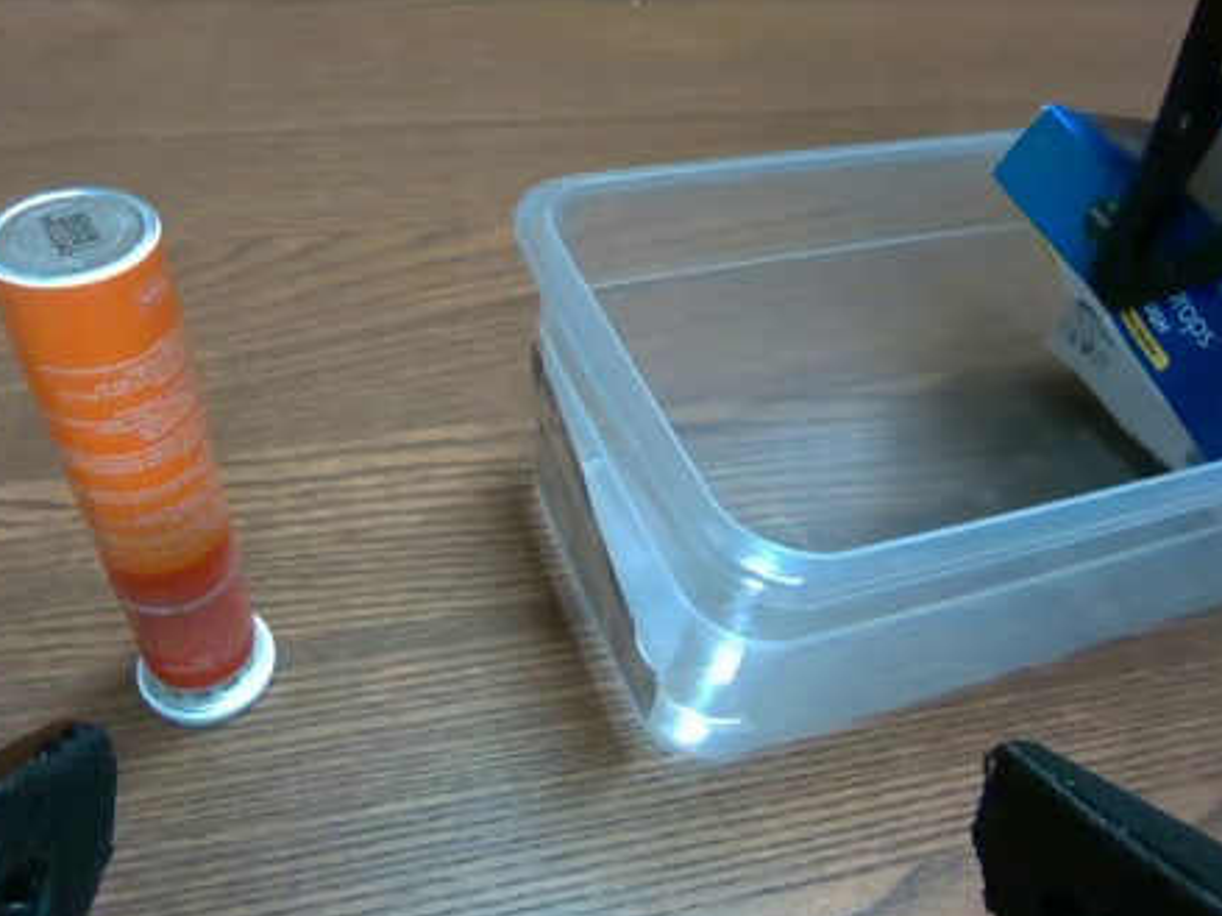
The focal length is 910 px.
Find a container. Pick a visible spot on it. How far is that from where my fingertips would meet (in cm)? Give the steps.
Where the fingertips would meet: at (536, 774), depth ≈ 9.5 cm
Container: at (864, 519), depth ≈ 29.5 cm
Ahead = object depth - fingertip depth = 29.5 - 9.5 = 20.0 cm
Right of the fingertips ≈ 10.5 cm
Down from the fingertips ≈ -1.3 cm
Total distance = √(ahead² + right² + down²) = √(20.0² + 10.5² + (-1.3)²) = 22.6 cm
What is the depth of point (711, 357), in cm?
30.8
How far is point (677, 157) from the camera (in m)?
0.448
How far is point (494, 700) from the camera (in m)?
0.240
